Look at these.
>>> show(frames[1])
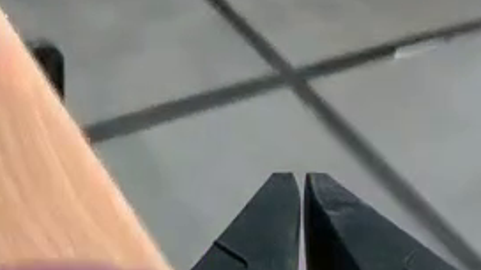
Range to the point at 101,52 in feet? 5.9
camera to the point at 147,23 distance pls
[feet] 6.4
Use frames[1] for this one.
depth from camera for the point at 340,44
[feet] 6.9
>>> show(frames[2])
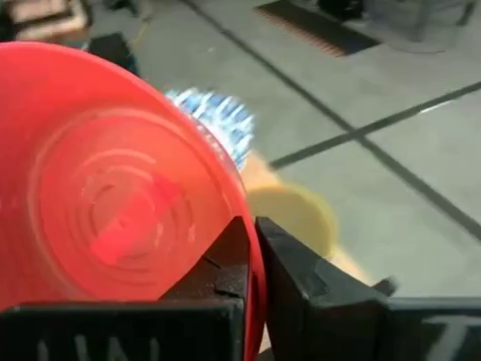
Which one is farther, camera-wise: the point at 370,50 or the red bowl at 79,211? point at 370,50
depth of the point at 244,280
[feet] 0.2
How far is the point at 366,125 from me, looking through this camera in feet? 6.7
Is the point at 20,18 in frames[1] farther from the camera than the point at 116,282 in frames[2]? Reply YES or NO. YES
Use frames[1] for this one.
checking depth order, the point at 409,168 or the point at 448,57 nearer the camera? point at 409,168
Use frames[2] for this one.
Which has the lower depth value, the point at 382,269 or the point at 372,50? point at 382,269
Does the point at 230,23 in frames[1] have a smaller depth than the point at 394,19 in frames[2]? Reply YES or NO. YES
